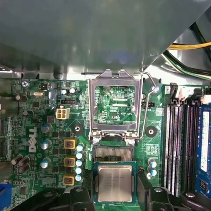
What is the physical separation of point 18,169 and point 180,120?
0.555ft

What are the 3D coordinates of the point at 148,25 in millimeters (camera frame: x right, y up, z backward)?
(18, 33, -72)

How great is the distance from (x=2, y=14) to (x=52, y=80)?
11.5 centimetres

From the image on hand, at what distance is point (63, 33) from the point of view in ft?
0.27

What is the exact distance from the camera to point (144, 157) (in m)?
0.18

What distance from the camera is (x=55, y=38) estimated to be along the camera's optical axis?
9.1 cm

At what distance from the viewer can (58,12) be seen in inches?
2.54

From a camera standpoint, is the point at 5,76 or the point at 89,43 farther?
the point at 5,76

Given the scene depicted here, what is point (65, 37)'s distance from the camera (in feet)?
0.29

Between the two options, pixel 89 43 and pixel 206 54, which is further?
pixel 206 54

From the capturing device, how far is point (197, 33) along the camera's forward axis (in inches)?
7.26

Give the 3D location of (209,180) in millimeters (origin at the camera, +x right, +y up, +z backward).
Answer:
(89, -64, -147)

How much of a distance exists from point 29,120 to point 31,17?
132mm

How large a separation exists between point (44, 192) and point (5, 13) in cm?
9.4

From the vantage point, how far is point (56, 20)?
7.0cm

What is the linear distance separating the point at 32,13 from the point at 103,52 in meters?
0.05

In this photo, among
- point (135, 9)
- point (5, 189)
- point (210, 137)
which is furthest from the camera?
point (5, 189)

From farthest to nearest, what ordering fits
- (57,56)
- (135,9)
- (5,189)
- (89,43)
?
(5,189)
(57,56)
(89,43)
(135,9)

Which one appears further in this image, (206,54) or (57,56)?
(206,54)

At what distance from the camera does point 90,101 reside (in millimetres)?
169

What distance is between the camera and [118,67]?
15.2cm

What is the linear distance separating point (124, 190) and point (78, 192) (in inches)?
2.33

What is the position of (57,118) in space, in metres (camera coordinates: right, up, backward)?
(-0.049, -0.014, -0.179)
